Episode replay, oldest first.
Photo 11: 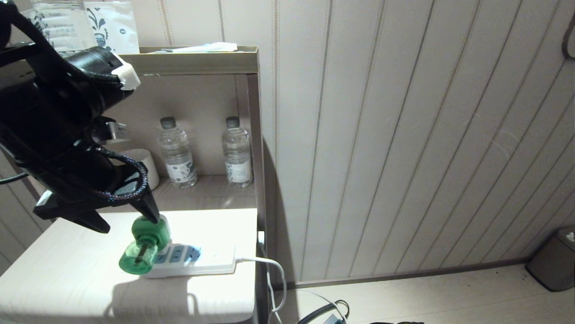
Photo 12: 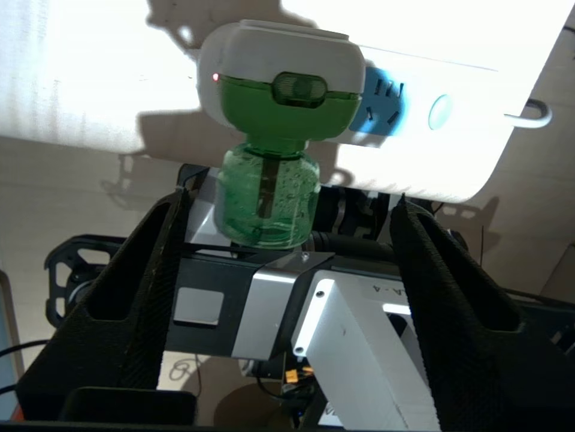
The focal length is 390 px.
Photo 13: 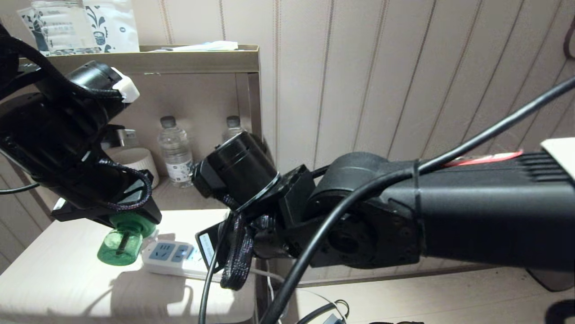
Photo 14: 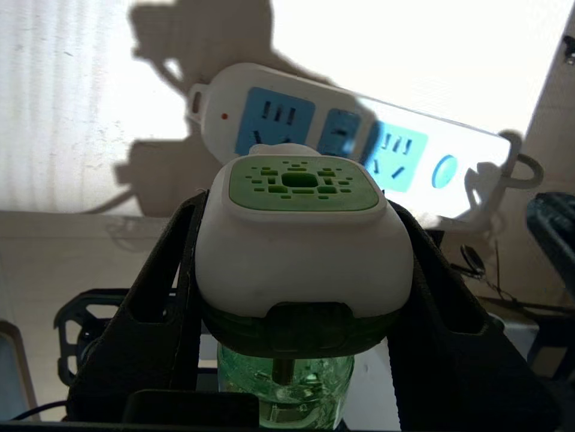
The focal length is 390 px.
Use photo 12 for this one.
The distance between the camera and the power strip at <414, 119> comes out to 9.4 inches.
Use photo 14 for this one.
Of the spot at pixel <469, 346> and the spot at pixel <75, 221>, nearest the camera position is the spot at pixel <469, 346>.
